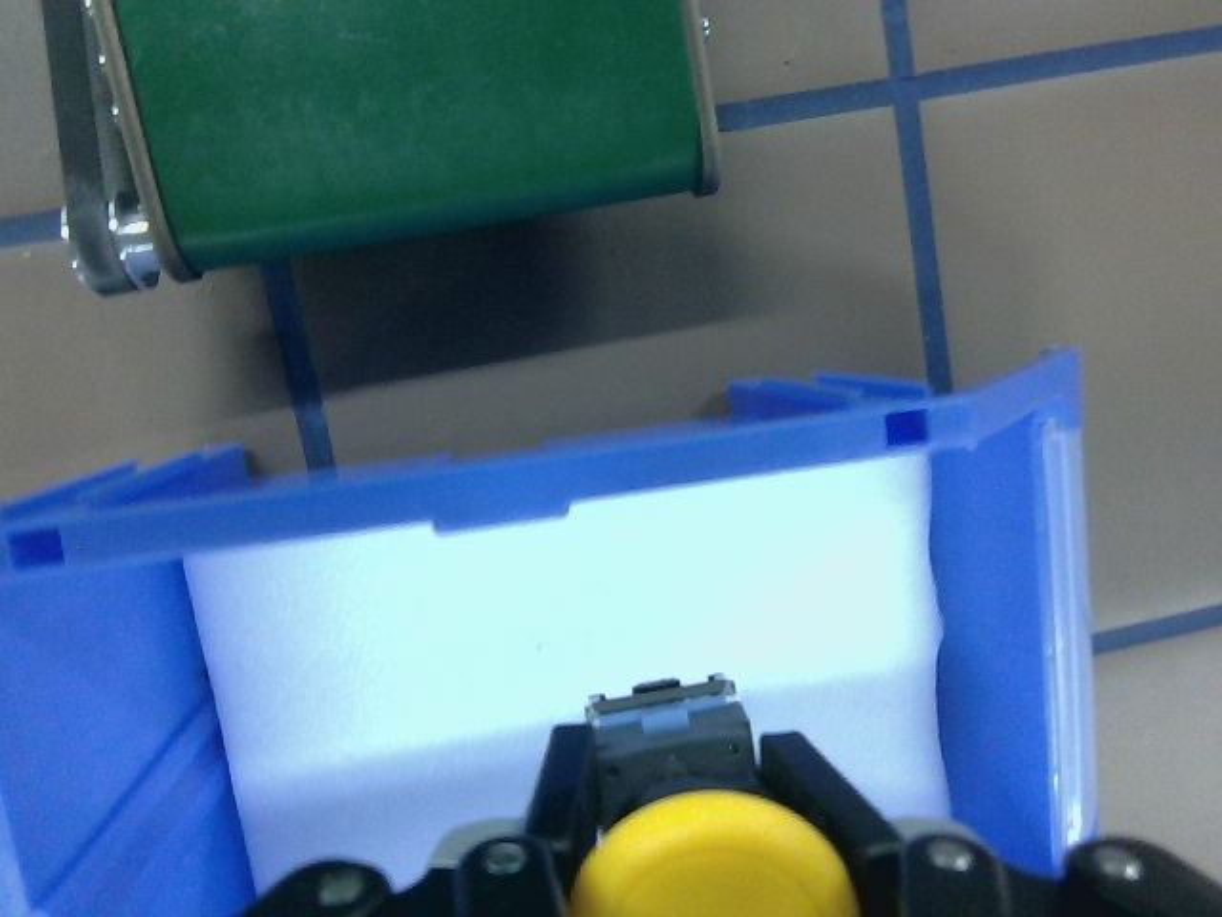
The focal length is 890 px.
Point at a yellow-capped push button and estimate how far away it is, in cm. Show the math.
Location: (711, 851)
Endpoints: (592, 853), (835, 853)
Size in pixels = 835 - 592 = 243 px
Physical size ≈ 3.1 cm
Depth = focal length × physical size / size in pixels = 890 × 3.1 / 243 = 11.4 cm
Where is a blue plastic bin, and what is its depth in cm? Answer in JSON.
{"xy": [117, 797], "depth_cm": 23.9}
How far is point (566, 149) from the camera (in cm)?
25.0
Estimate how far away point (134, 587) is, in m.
0.263
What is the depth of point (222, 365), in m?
0.312
